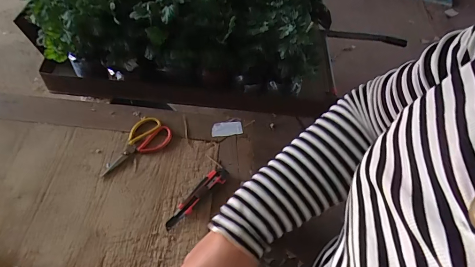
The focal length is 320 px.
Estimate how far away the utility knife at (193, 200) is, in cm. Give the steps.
Edges: (165, 226), (227, 171)
Real size parallel to the image plane ≈ 18.9 cm
Size in the image = √((227 - 165)² + (226 - 171)²) = 83 px
Distance = focal length × real size / size in the image = 320 × 18.9 / 83 = 72.9 cm
